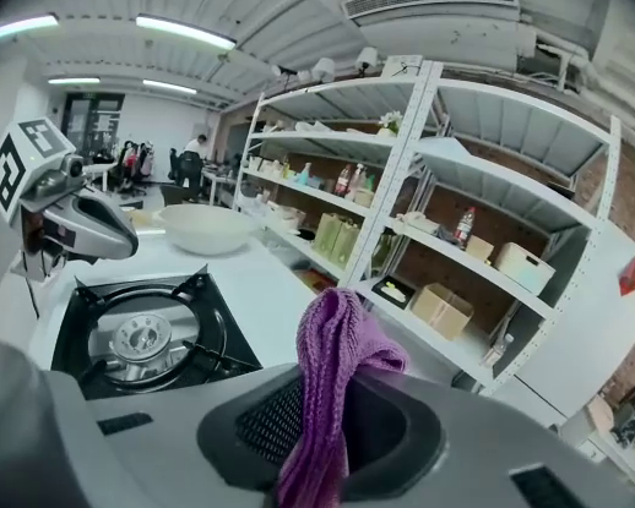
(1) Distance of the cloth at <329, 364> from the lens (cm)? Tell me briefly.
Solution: The cloth at <329, 364> sits 8.2 cm from the camera.
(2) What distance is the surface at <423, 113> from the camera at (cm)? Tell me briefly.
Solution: Along the camera's viewing axis, the surface at <423, 113> is 79.1 cm out.
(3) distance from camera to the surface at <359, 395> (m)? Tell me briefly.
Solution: From the lens, the surface at <359, 395> is about 0.071 m away.
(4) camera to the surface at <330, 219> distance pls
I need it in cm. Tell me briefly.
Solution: The surface at <330, 219> has a depth from the camera of 125.8 cm.
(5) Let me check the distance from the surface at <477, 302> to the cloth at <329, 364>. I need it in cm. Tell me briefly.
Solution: The 3D distance between the surface at <477, 302> and the cloth at <329, 364> comes to 158.5 cm.
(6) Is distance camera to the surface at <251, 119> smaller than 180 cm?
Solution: No
